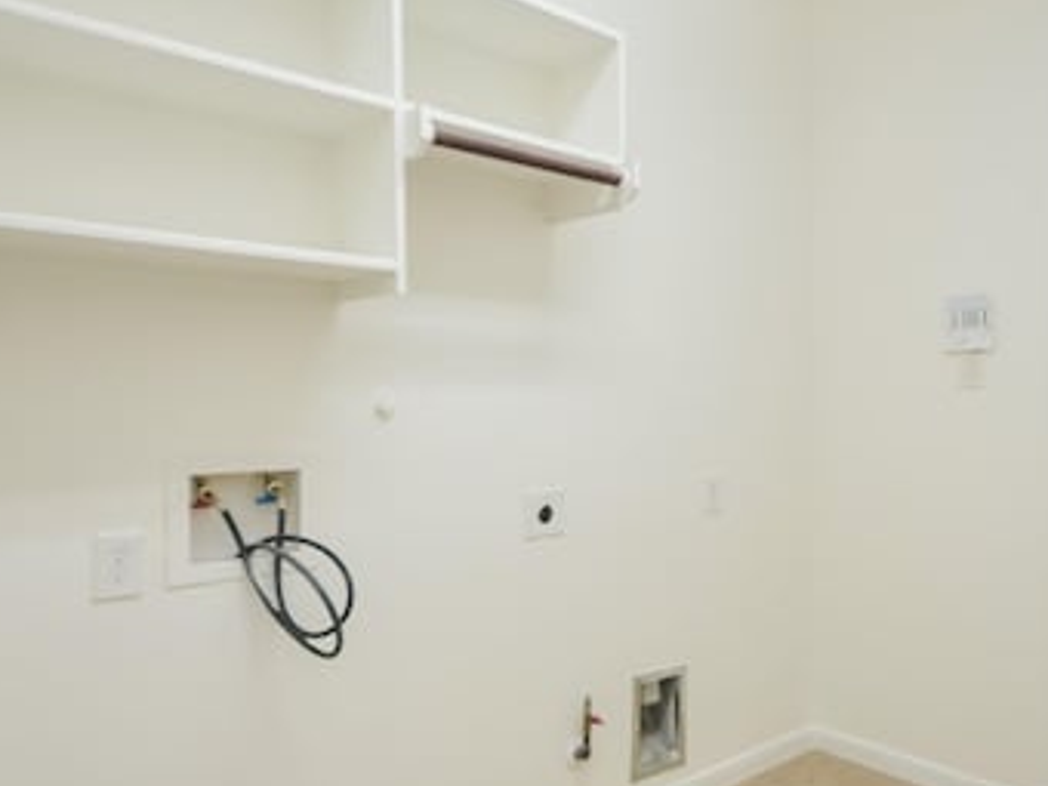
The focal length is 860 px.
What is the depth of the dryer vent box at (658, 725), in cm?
272.7
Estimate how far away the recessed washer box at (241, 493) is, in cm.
180.2
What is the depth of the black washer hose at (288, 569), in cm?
185.2
